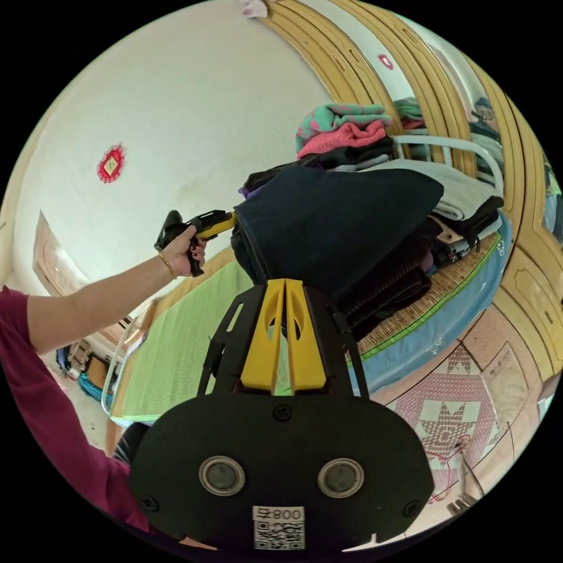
pixel (240, 184) depth beyond pixel (311, 160) ... 450 mm
pixel (151, 223) depth beyond pixel (210, 298) ... 182 mm
pixel (152, 232) depth beyond pixel (350, 146) ... 543 mm
measured distance pixel (240, 184) to pixel (210, 298) ... 803 mm
